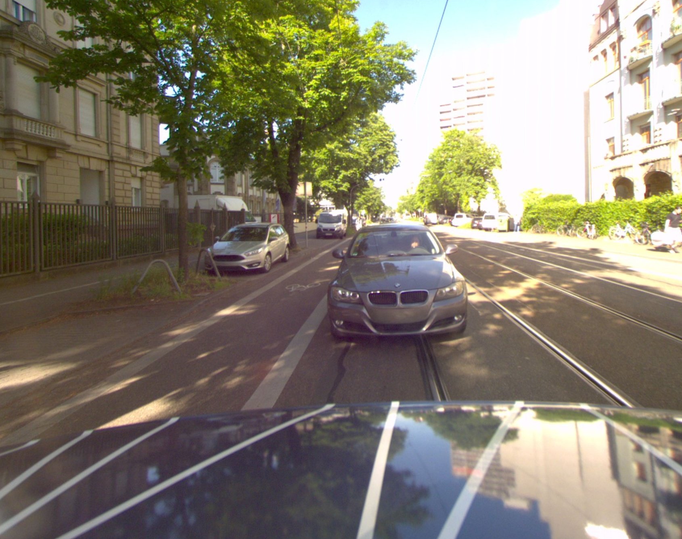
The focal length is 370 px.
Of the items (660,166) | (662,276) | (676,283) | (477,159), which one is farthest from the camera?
(477,159)

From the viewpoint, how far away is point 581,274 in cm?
911

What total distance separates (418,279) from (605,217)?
18.2 metres

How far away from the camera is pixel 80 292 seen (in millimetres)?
9580

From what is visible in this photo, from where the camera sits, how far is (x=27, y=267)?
10623mm

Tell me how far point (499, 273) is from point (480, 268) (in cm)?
103

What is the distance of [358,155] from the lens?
3278 centimetres

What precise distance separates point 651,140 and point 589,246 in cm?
1198

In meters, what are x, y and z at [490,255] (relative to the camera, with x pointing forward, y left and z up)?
(14.03, -6.09, 0.55)

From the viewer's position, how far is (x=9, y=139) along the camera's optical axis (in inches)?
605

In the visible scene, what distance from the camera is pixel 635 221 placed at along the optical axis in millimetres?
17043

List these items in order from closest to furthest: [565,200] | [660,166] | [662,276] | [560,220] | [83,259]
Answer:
[662,276] → [83,259] → [660,166] → [560,220] → [565,200]

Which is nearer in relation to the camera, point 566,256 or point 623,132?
point 566,256

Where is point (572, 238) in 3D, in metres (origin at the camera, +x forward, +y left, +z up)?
(19.79, -13.72, 1.73)

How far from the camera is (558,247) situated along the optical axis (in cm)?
1642

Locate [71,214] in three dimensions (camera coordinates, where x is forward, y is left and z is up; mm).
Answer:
(11286, 7257, 1611)

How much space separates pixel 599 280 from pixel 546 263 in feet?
10.6

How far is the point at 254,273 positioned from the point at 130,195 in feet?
49.2

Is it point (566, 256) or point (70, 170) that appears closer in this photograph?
point (566, 256)

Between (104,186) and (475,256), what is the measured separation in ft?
62.2

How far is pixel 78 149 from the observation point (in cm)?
1888

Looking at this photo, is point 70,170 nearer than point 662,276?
No

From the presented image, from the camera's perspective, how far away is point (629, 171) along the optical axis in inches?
790
